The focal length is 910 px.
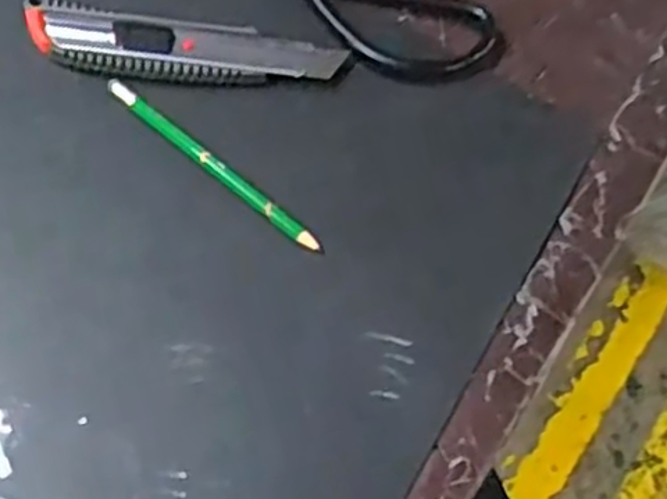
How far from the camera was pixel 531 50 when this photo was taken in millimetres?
522

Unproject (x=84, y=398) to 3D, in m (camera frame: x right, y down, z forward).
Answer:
(-0.116, 0.069, 0.408)

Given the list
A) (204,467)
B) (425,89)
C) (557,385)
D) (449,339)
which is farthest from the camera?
(557,385)

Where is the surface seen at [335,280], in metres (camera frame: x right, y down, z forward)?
(0.000, 0.015, 0.449)

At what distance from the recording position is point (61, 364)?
1.349 feet

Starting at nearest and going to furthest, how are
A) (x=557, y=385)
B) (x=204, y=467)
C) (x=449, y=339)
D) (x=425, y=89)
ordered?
(x=204, y=467), (x=449, y=339), (x=425, y=89), (x=557, y=385)

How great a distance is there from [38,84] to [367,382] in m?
0.228

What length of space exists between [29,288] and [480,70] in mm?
263

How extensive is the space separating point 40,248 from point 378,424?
0.185 metres

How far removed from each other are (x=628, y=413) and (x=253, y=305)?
98.1cm

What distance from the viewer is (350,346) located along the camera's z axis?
440 mm

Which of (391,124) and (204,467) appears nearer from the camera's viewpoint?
(204,467)

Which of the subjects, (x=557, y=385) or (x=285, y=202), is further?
(x=557, y=385)

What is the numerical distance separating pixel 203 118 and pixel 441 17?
141 millimetres

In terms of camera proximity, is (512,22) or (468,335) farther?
(512,22)

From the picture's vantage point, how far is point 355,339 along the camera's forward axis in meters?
0.442

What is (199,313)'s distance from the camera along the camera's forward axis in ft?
1.416

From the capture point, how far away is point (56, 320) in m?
0.419

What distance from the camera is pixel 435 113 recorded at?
1.622ft

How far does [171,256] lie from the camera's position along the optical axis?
1.445ft

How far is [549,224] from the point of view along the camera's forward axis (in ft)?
1.580

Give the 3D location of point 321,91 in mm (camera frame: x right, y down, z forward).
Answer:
(-7, -82, 482)

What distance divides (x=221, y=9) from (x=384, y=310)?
18.2 cm
